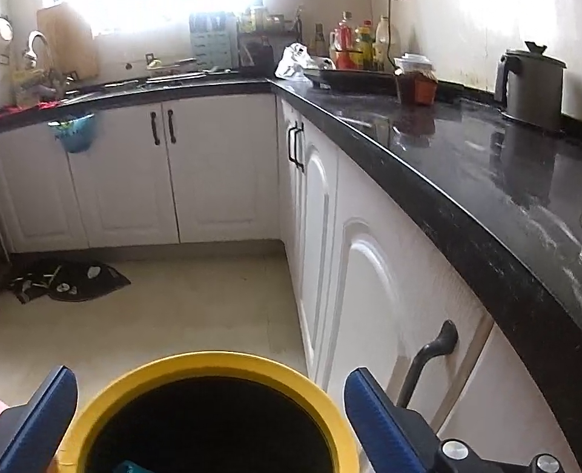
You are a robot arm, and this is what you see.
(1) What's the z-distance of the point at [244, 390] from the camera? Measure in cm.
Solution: 37.5 centimetres.
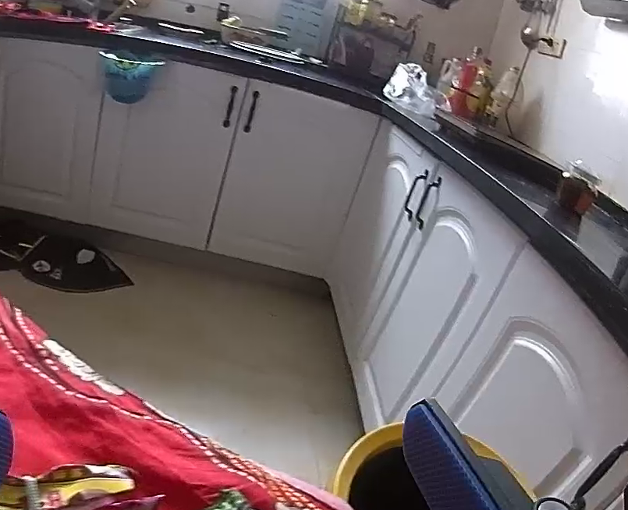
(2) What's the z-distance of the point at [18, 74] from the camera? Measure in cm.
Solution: 117.7 centimetres.
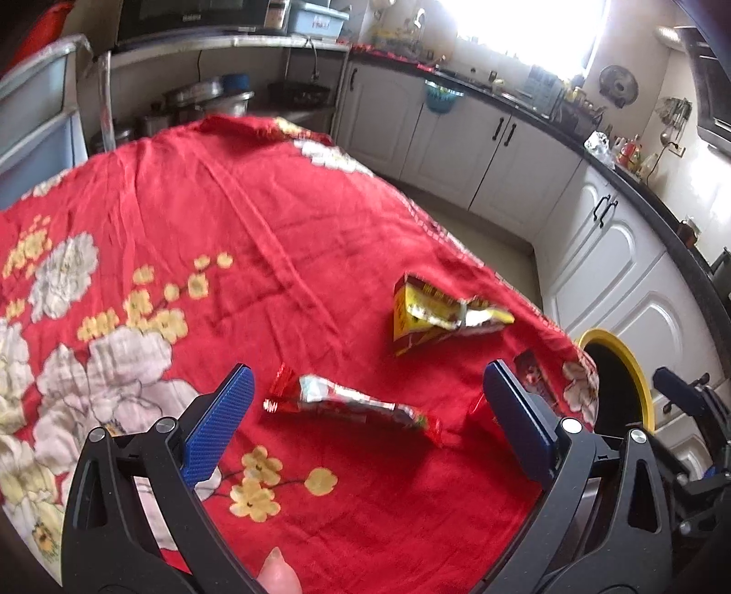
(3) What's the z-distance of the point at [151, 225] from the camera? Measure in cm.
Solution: 22.1 centimetres.
